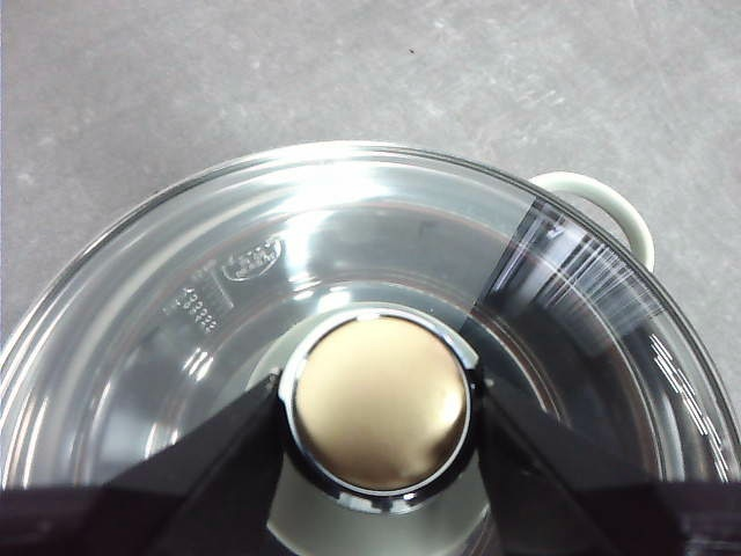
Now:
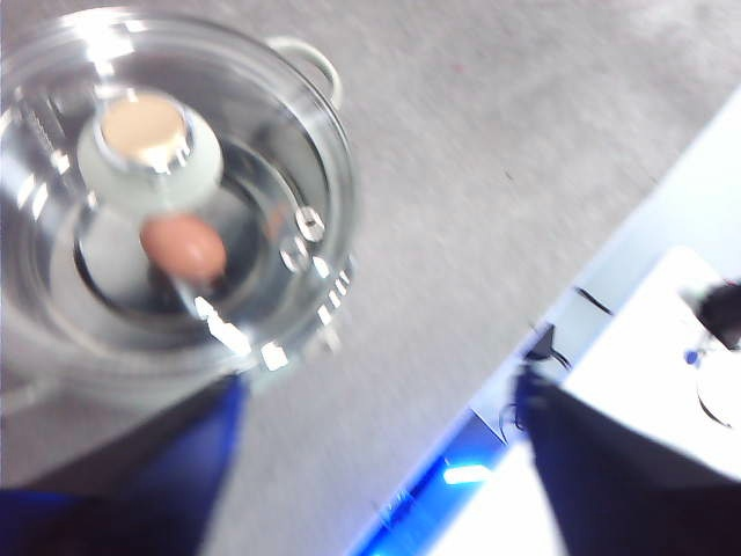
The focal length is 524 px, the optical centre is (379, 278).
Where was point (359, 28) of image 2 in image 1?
[605, 130]
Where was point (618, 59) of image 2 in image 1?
out of view
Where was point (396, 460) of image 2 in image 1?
out of view
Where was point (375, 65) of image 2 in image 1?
[630, 179]
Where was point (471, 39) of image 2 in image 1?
out of view
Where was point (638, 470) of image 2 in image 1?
on the gripper
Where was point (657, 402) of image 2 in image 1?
out of view
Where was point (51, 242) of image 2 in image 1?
hidden
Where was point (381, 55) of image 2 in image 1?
[637, 165]
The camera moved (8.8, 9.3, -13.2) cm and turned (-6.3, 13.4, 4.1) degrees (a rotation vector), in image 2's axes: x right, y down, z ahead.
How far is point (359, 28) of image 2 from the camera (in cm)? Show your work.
In image 1: (605, 130)
Lens distortion: small
Without the rotation = (605, 130) rotated by (6.3, -13.4, -4.1) degrees = (464, 67)
Parallax in x = 464 − 359 = 105 px
Pixels from centre = 464 − 379 = 85 px
Depth = (focal length × move right − pixels from centre × move ahead) ÷ parallax = (524 × 8.8 − 85 × (-13.2)) ÷ 105 = (4611.2 − (-1122)) ÷ 105 = 5733.2 ÷ 105 = 54.6 cm
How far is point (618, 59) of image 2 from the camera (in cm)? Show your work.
In image 1: out of view, so can't triangulate
Depth ≈ 64.3 cm
